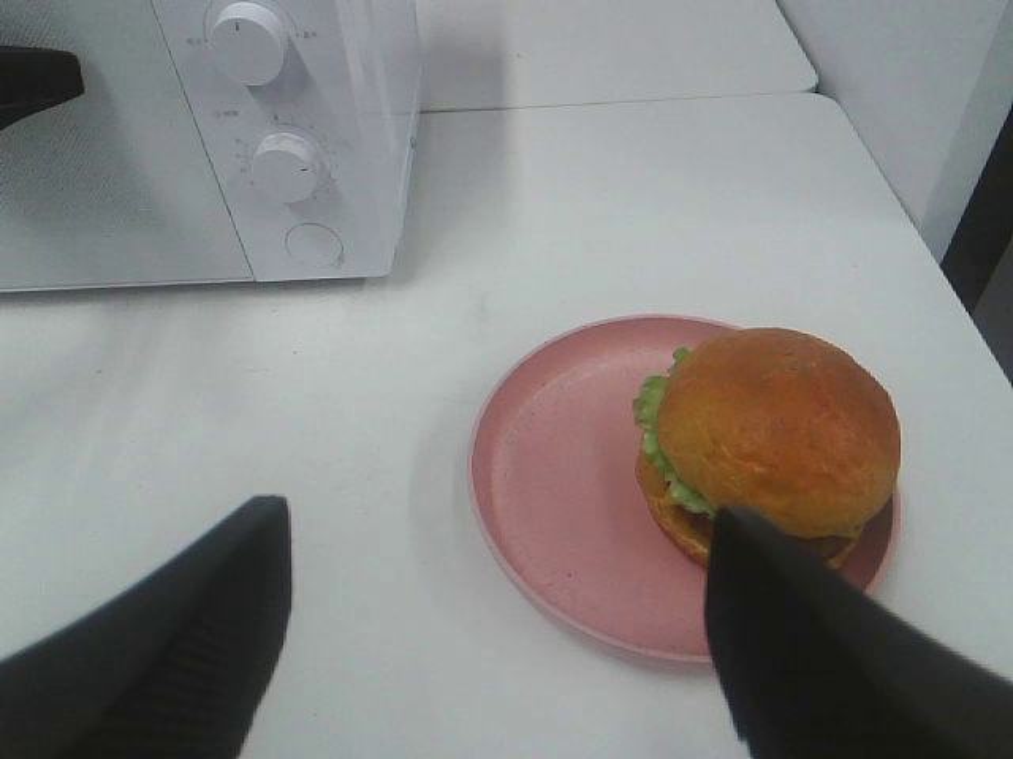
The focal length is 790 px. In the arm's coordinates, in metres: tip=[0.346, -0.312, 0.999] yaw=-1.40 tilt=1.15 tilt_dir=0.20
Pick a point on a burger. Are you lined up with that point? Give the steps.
Burger: pixel (765, 419)
Going straight down, the gripper lands: below the picture
Error right in the picture ≈ 0.102 m
Error up in the picture ≈ 0.148 m
Picture right, in the arm's axes = (cos(yaw), sin(yaw)) = (cos(-1.40), sin(-1.40)) = (0.170, -0.985)
Picture up, in the arm's axes = (-sin(yaw), cos(yaw)) = (0.985, 0.170)
Move = error right × picture right + error up × picture up = 0.102 × (0.170, -0.985) + 0.148 × (0.985, 0.170) = (0.163, -0.075) m
Goal = tip + move = (0.346, -0.312) + (0.163, -0.075) = (0.509, -0.387) m
Length of the move = √(0.163² + (-0.075)²) = 0.179 m
Lined up (within 0.02 m)? 0.179 ≥ 0.02, so no
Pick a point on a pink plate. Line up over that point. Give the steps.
Pink plate: pixel (572, 530)
Going straight down, the gripper lands: below the picture
Error right in the picture ≈ 0.026 m
Error up in the picture ≈ 0.154 m
Picture right, in the arm's axes = (cos(yaw), sin(yaw)) = (cos(-1.40), sin(-1.40)) = (0.170, -0.985)
Picture up, in the arm's axes = (-sin(yaw), cos(yaw)) = (0.985, 0.170)
Move = error right × picture right + error up × picture up = 0.026 × (0.170, -0.985) + 0.154 × (0.985, 0.170) = (0.156, 0.001) m
Goal = tip + move = (0.346, -0.312) + (0.156, 0.001) = (0.502, -0.311) m
Length of the move = √(0.156² + 0.001²) = 0.156 m
Lined up already (within 0.02 m)? 0.156 ≥ 0.02, so no
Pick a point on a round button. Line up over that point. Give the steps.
Round button: pixel (247, 40)
Going straight down, the gripper lands: below the picture
Error right in the picture ≈ -0.125 m
Error up in the picture ≈ 0.320 m
Picture right, in the arm's axes = (cos(yaw), sin(yaw)) = (cos(-1.40), sin(-1.40)) = (0.170, -0.985)
Picture up, in the arm's axes = (-sin(yaw), cos(yaw)) = (0.985, 0.170)
Move = error right × picture right + error up × picture up = -0.125 × (0.170, -0.985) + 0.320 × (0.985, 0.170) = (0.294, 0.178) m
Goal = tip + move = (0.346, -0.312) + (0.294, 0.178) = (0.640, -0.134) m
Length of the move = √(0.294² + 0.178²) = 0.344 m
Lined up already (within 0.02 m)? 0.344 ≥ 0.02, so no
